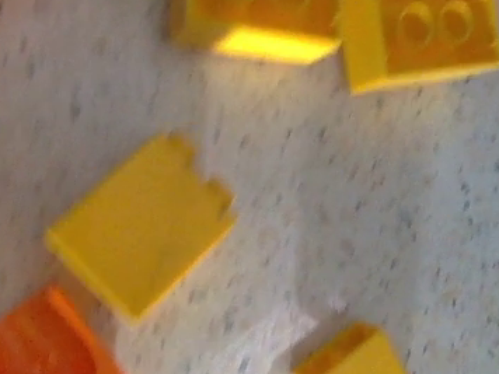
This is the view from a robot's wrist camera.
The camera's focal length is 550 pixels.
If a divider were set up midway between the rounded orange-red brick at (41, 367) and the flat yellow brick at (139, 226), which compartment would the rounded orange-red brick at (41, 367) end up in, from the camera's view: right or left? Format: JSON
Answer: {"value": "left"}
If the flat yellow brick at (139, 226) is towed to the right on screen, is it being pulled toward the rounded orange-red brick at (41, 367)? Format: JSON
Answer: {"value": "no"}
